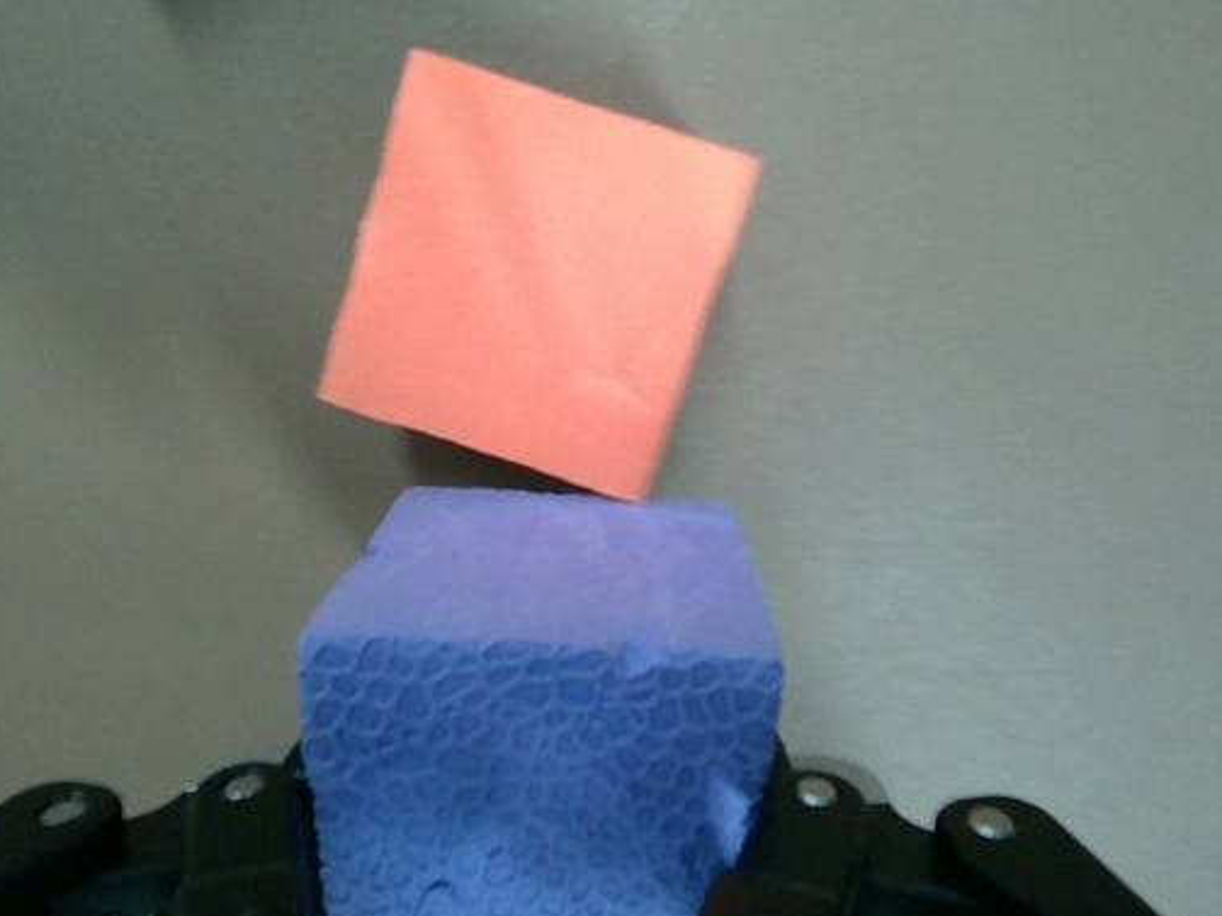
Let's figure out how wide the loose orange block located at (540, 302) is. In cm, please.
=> 6.0
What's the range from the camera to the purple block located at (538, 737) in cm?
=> 11.4
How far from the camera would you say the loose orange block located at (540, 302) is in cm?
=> 15.9
